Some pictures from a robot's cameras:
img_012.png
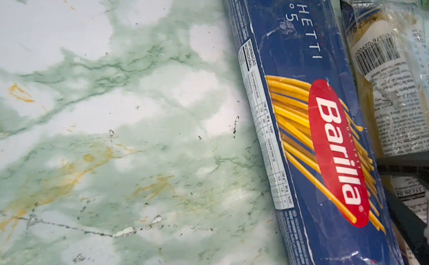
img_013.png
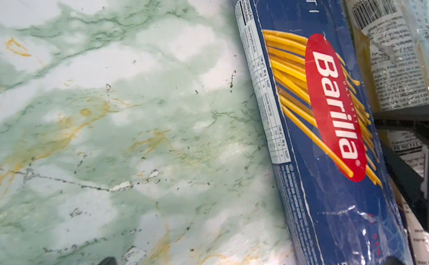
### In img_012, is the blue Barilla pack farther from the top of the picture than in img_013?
yes

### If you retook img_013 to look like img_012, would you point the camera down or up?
up

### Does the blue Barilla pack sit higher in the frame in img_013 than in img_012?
yes

